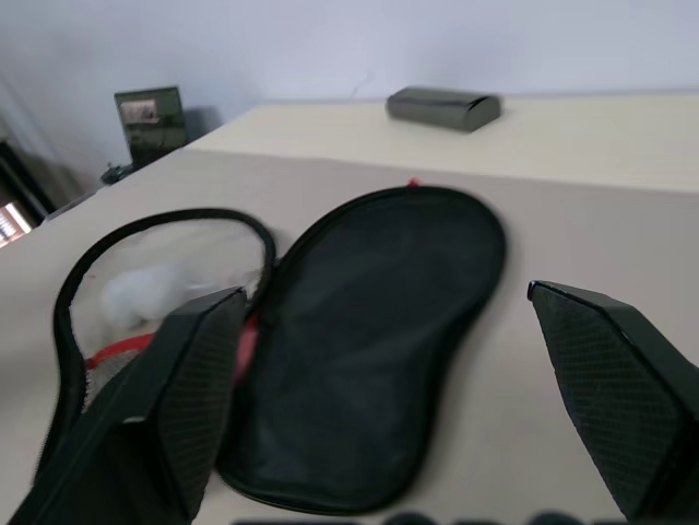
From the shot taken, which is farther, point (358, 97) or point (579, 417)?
point (358, 97)

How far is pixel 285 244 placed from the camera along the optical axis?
382 mm

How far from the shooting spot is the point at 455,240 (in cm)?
31.2

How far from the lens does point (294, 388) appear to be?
24.7cm

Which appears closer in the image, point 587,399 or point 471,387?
point 587,399

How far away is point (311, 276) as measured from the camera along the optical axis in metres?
0.326

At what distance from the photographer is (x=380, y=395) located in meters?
0.227

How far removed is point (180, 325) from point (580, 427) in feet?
0.255

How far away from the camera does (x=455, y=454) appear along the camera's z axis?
0.641 ft

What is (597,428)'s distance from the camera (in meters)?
0.077

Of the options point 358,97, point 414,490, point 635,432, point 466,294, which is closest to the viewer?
point 635,432

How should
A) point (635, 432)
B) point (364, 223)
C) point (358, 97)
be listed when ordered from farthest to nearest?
point (358, 97) > point (364, 223) > point (635, 432)

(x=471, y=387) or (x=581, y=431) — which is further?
(x=471, y=387)

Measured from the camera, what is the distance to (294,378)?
25.2cm

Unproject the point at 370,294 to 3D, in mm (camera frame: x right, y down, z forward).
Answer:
(18, 22, 293)

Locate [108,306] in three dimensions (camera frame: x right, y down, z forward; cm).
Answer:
(-18.4, 3.4, 33.5)

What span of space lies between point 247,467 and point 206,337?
0.553 ft

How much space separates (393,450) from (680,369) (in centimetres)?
15.8

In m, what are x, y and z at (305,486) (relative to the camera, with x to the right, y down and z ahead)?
(-0.018, 0.105, 0.201)

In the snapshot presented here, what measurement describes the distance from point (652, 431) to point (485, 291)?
0.665 feet

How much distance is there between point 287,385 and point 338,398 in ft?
0.110

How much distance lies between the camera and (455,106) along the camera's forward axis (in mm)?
490

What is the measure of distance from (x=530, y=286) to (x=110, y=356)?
0.904 feet
